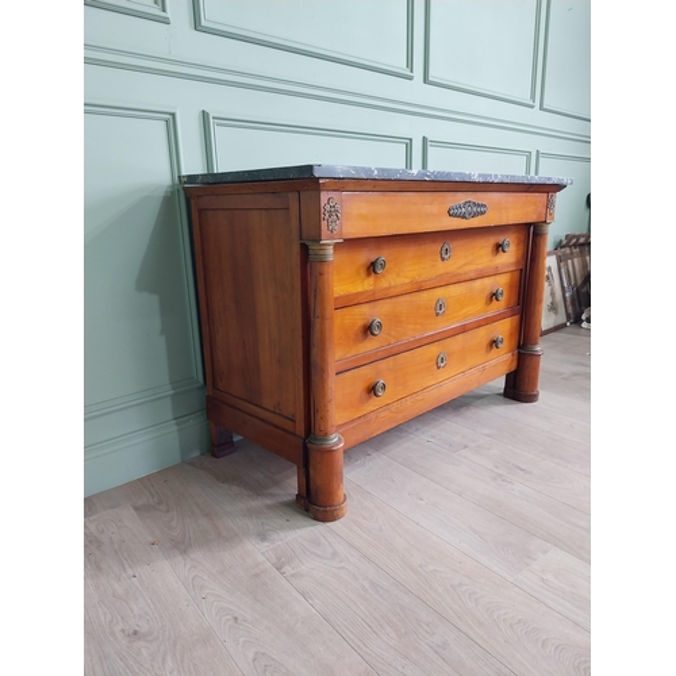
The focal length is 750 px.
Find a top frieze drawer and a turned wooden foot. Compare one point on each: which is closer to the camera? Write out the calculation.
Top frieze drawer: at (436, 212), depth: about 230.5 cm
Turned wooden foot: at (525, 376), depth: about 299.5 cm
Comparison: 230.5 < 299.5
Answer: top frieze drawer
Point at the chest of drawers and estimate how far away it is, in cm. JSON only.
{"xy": [360, 303], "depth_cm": 221.9}
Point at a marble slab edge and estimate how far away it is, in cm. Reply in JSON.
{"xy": [365, 173], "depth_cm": 200.2}
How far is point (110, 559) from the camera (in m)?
2.056
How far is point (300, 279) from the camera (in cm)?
208.9
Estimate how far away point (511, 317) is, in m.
2.904
